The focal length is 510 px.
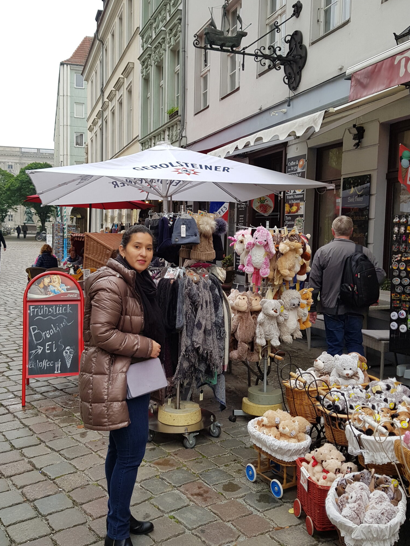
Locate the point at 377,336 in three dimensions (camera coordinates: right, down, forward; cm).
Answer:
(202, 75, 609)

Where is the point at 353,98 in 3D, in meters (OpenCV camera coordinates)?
(1.47, -1.73, 5.10)

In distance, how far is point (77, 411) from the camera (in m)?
5.13

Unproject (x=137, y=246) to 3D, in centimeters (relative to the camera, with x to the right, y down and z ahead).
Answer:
(-37, -15, 280)

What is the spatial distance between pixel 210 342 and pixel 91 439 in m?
1.33

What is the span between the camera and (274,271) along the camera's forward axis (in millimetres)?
4990

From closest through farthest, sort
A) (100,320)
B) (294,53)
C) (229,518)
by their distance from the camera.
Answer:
(100,320) < (229,518) < (294,53)

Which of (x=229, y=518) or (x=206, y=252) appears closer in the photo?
(x=229, y=518)

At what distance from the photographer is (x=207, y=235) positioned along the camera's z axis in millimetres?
4771

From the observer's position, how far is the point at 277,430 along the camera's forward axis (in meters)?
3.68

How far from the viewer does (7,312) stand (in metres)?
10.7

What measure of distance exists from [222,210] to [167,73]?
12.9m

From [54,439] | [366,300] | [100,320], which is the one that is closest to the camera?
[100,320]

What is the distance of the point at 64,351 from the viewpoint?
18.4 feet

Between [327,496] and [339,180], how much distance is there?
636 centimetres

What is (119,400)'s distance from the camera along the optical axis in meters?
2.63

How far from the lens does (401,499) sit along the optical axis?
2760 mm

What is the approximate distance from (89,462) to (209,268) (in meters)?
1.97

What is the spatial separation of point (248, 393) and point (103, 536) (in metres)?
2.42

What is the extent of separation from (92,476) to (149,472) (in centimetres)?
42

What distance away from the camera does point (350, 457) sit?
351 centimetres

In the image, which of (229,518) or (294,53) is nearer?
(229,518)

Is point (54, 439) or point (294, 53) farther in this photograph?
point (294, 53)
